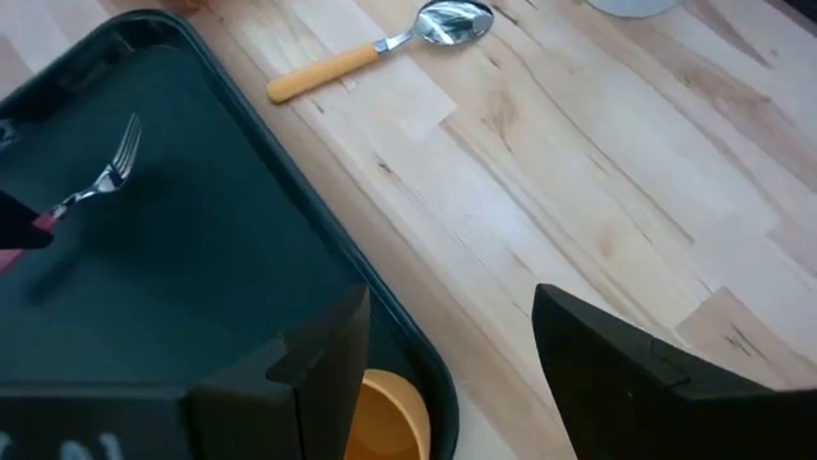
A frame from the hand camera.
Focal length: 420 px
What is the projected distance from the fingertips to the spoon @ (370, 51) along the approach direction? Give it in millimetres. Number only.
Answer: 266
Which way is the spoon @ (370, 51), left or right of the gripper jaws?
Answer: left
Before grasping, in my camera's picture, do I need to go up or down to point straight at the spoon @ (370, 51)?
Answer: up
